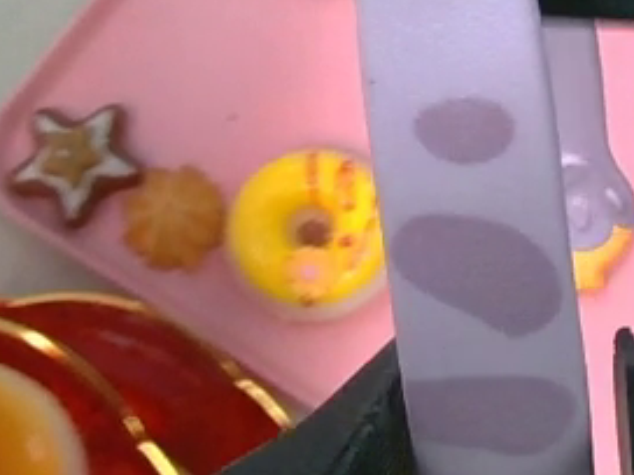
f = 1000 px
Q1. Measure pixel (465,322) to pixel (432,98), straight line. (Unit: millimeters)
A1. Approximately 24 millimeters.

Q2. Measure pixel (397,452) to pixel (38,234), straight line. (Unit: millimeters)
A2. Approximately 354 millimeters.

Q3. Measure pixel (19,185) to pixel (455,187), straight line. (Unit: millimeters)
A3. Approximately 371 millimeters.

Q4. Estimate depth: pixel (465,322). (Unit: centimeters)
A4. 10.5 centimeters from the camera.

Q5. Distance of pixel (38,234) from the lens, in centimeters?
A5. Pixel (38,234) sits about 44.3 centimeters away.

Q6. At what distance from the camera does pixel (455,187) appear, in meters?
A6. Maybe 0.099 meters.

